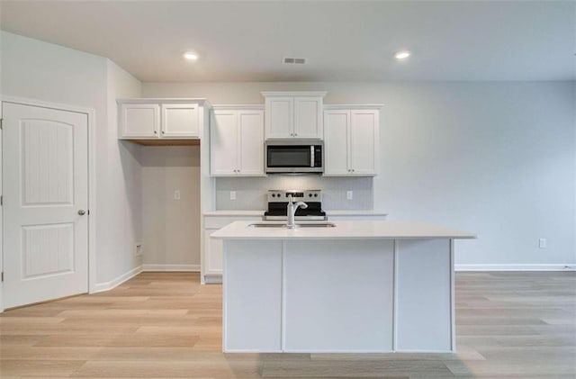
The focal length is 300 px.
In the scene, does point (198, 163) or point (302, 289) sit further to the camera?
point (198, 163)

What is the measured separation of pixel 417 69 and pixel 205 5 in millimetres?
2616

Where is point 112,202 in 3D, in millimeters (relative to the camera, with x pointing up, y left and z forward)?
(-147, 2057, 3541)

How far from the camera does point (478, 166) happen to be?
4.21 m

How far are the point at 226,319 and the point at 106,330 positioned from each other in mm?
1128

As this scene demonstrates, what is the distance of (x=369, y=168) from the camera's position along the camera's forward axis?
3891mm

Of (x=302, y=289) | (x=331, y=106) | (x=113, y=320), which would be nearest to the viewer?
(x=302, y=289)

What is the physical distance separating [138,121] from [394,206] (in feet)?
11.5

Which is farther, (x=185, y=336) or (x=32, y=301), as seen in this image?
(x=32, y=301)

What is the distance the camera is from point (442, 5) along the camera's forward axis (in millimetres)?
2439

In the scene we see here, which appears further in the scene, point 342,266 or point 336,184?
point 336,184

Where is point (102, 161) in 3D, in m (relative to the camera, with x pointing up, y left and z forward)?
(0.32, 2.11, 3.44)

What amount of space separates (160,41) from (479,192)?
4.38m

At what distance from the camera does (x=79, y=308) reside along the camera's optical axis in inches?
115

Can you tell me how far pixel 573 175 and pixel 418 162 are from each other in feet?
7.06

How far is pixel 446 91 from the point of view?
420 centimetres

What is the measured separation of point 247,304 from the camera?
2.08 meters

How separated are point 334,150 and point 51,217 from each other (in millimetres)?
3223

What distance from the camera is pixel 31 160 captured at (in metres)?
3.00

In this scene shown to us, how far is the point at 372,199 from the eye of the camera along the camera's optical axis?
4191mm

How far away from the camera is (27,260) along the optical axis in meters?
3.00

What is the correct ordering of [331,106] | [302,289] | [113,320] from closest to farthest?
[302,289] → [113,320] → [331,106]

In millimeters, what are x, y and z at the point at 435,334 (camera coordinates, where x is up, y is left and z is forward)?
(-1007, -1023, 2105)
